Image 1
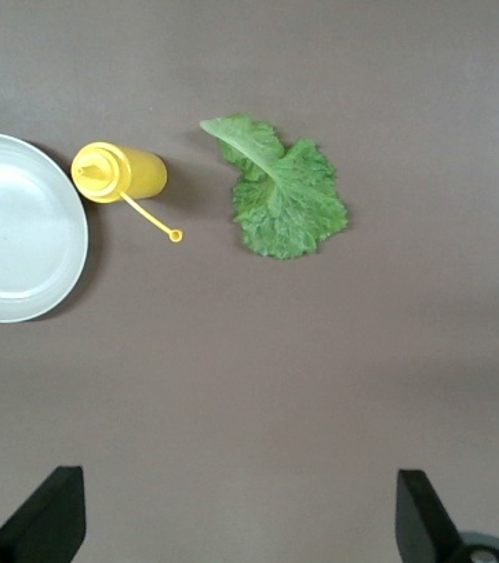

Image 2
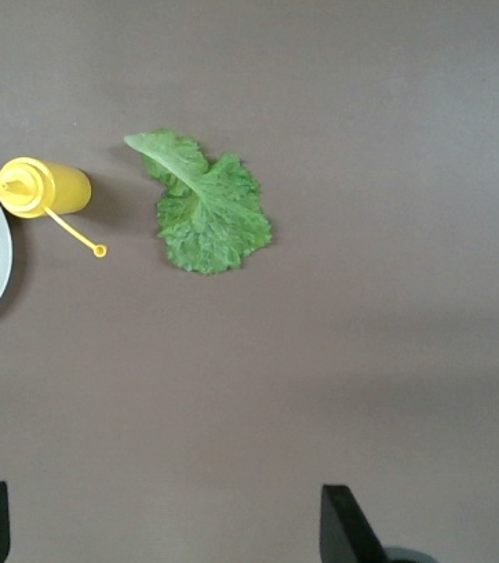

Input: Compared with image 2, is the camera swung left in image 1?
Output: Yes.
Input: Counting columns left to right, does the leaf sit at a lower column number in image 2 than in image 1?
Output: Yes.
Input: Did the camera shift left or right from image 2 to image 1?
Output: Left.
